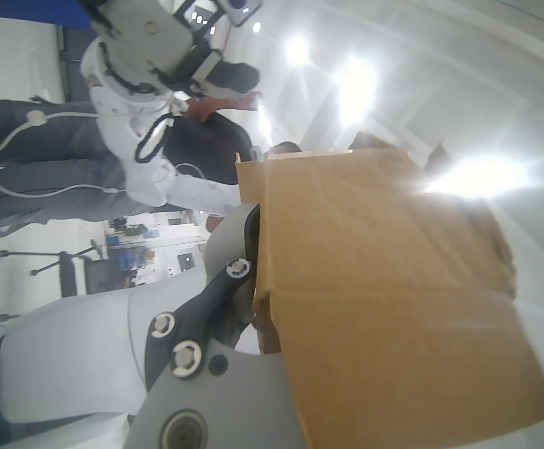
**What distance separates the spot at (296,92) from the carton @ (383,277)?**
approximately 619.4 centimetres

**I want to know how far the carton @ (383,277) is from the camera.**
approximately 6.7 centimetres

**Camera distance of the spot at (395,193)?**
approximately 9.5 centimetres

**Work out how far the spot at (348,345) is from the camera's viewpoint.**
approximately 5.3 centimetres

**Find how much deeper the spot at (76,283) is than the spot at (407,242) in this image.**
approximately 157.4 centimetres

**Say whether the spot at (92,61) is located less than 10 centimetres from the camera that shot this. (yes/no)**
no

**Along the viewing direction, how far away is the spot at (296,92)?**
approximately 516.7 centimetres

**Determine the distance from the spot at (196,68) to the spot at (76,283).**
approximately 224.9 centimetres

